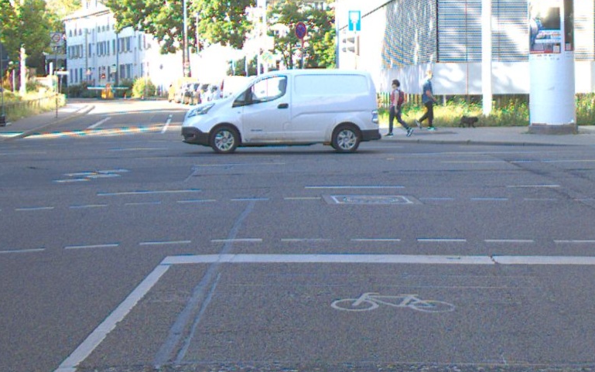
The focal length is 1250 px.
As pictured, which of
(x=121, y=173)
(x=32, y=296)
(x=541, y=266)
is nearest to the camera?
(x=32, y=296)

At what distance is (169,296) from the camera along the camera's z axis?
9.45 metres

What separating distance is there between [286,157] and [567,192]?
9223mm

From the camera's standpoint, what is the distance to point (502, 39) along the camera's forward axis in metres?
46.7

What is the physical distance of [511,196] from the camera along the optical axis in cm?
1686

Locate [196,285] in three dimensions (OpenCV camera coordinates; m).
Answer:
(-0.77, 0.73, 9.85)

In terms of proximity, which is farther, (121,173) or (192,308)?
(121,173)

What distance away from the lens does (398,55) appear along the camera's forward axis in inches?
2311

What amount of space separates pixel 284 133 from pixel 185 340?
67.4 feet

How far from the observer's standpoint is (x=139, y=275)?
10.7 meters

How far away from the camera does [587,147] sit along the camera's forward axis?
2847 centimetres

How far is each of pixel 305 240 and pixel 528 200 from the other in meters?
4.92

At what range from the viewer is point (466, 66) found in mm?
46586

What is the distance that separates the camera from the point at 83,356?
7505mm

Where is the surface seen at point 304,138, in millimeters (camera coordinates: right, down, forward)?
(164, -1008, 28231)

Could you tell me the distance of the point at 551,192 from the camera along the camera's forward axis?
57.2ft

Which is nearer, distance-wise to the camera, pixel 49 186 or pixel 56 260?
pixel 56 260

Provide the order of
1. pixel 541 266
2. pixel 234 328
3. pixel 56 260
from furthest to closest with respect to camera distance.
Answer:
1. pixel 56 260
2. pixel 541 266
3. pixel 234 328

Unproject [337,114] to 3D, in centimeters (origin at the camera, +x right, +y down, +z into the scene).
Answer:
(92, -153, 2821)

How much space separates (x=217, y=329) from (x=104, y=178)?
13.8m

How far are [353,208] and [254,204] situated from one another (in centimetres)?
134

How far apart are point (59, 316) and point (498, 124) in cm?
3172

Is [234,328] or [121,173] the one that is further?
[121,173]
